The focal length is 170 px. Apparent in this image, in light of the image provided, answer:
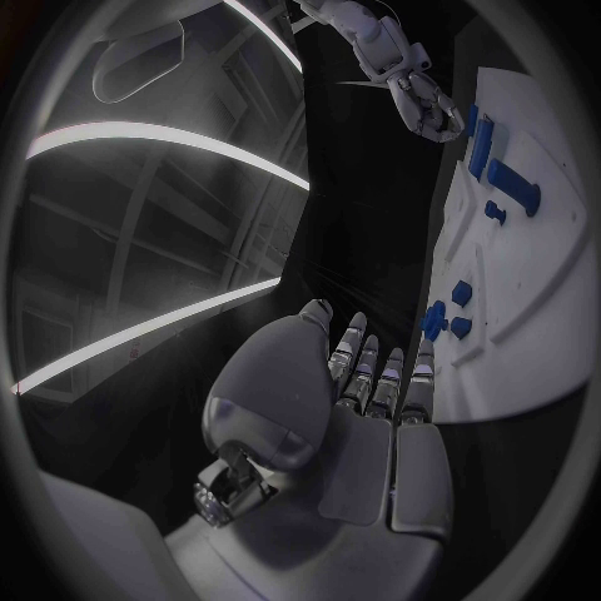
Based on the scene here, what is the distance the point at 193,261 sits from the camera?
201.3 centimetres

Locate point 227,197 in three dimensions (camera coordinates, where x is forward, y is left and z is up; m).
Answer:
(2.046, 1.042, 1.157)

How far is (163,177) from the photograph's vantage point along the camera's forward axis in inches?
52.41

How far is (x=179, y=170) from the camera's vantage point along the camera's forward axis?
1450 mm

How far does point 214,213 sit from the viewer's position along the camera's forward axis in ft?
6.58

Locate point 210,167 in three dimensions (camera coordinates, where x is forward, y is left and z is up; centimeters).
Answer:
(171.7, 116.3, 136.8)

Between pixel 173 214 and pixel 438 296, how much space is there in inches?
93.91

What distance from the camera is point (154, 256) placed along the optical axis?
5.172 ft

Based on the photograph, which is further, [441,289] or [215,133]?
[215,133]

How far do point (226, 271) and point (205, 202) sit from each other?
2.830 ft

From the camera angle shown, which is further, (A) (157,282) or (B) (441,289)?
(A) (157,282)

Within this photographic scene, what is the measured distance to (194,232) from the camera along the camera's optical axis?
1.89 metres

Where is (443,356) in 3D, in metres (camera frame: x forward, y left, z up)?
(0.170, -0.181, -0.056)

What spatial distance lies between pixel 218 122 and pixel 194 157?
1.638ft

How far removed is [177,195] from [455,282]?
2.39 metres

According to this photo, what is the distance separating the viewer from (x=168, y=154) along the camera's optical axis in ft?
4.16

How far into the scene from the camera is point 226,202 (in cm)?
206.5

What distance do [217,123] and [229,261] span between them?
1573mm

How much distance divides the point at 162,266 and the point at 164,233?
0.34m

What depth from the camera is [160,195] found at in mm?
1386
